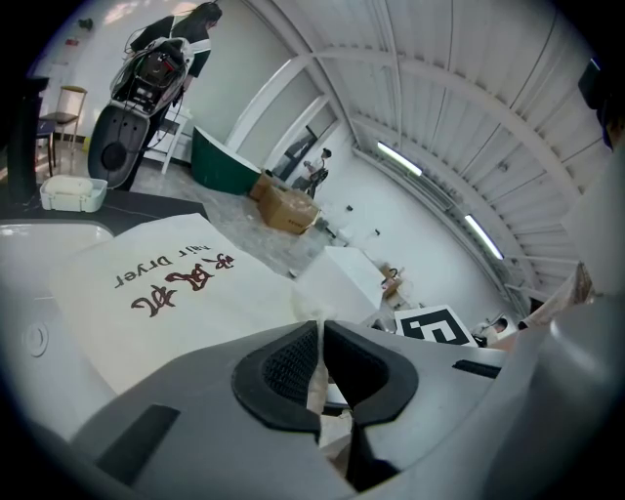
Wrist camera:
Q: For the surface at (423, 251) and the surface at (316, 210), whose distance to the camera is larger?
A: That's the surface at (423, 251).
Q: Which is further off, the surface at (242, 175) or the surface at (398, 283)?
A: The surface at (398, 283), I'd say.
Q: Guess how far the surface at (297, 129) is from the lens.
A: About 2.62 metres.
Q: Give an estimate of the distance between the surface at (297, 129) and the surface at (398, 283).
A: I get 4.18 metres.
